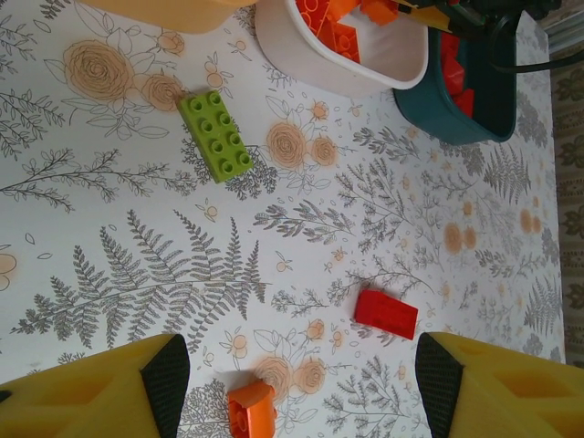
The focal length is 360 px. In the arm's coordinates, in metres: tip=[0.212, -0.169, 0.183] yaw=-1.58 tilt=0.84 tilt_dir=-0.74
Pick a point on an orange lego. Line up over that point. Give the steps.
Orange lego: at (252, 412)
Where the gripper would land: (143, 302)
Offset right in the picture ≈ 0.065 m
Offset up in the picture ≈ -0.074 m
Picture right, in the arm's axes = (cos(yaw), sin(yaw)) = (cos(-1.58), sin(-1.58)) = (-0.009, -1.000)
Picture up, in the arm's axes = (-sin(yaw), cos(yaw)) = (1.000, -0.009)
Move = offset right × picture right + offset up × picture up = 0.065 × (-0.009, -1.000) + (-0.074) × (1.000, -0.009) = (-0.075, -0.064) m
New position = tip + move = (0.212, -0.169) + (-0.075, -0.064) = (0.137, -0.233) m
Distance to move = √((-0.075)² + (-0.064)²) = 0.099 m
Lined up before moving (within 0.02 m)? 0.099 ≥ 0.02, so no
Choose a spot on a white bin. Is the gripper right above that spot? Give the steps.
White bin: at (392, 49)
Where the gripper would land: (143, 302)
Offset right in the picture ≈ 0.222 m
Offset up in the picture ≈ 0.242 m
Picture right, in the arm's axes = (cos(yaw), sin(yaw)) = (cos(-1.58), sin(-1.58)) = (-0.009, -1.000)
Picture up, in the arm's axes = (-sin(yaw), cos(yaw)) = (1.000, -0.009)
Move = offset right × picture right + offset up × picture up = 0.222 × (-0.009, -1.000) + 0.242 × (1.000, -0.009) = (0.240, -0.224) m
New position = tip + move = (0.212, -0.169) + (0.240, -0.224) = (0.452, -0.393) m
Distance to move = √(0.240² + (-0.224)²) = 0.328 m
Lined up (within 0.02 m)? 0.328 ≥ 0.02, so no
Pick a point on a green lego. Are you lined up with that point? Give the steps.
Green lego: at (203, 111)
Where the gripper would land: (143, 302)
Offset right in the picture ≈ 0.032 m
Offset up in the picture ≈ 0.133 m
Picture right, in the arm's axes = (cos(yaw), sin(yaw)) = (cos(-1.58), sin(-1.58)) = (-0.009, -1.000)
Picture up, in the arm's axes = (-sin(yaw), cos(yaw)) = (1.000, -0.009)
Move = offset right × picture right + offset up × picture up = 0.032 × (-0.009, -1.000) + 0.133 × (1.000, -0.009) = (0.133, -0.033) m
New position = tip + move = (0.212, -0.169) + (0.133, -0.033) = (0.345, -0.202) m
Distance to move = √(0.133² + (-0.033)²) = 0.137 m
Lined up (within 0.02 m)? 0.137 ≥ 0.02, so no
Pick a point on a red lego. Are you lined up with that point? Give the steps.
Red lego: at (380, 310)
Where the gripper would land: (143, 302)
Offset right in the picture ≈ 0.198 m
Offset up in the picture ≈ -0.018 m
Picture right, in the arm's axes = (cos(yaw), sin(yaw)) = (cos(-1.58), sin(-1.58)) = (-0.009, -1.000)
Picture up, in the arm's axes = (-sin(yaw), cos(yaw)) = (1.000, -0.009)
Move = offset right × picture right + offset up × picture up = 0.198 × (-0.009, -1.000) + (-0.018) × (1.000, -0.009) = (-0.020, -0.198) m
New position = tip + move = (0.212, -0.169) + (-0.020, -0.198) = (0.192, -0.367) m
Distance to move = √((-0.020)² + (-0.198)²) = 0.199 m
Lined up (within 0.02 m)? 0.199 ≥ 0.02, so no
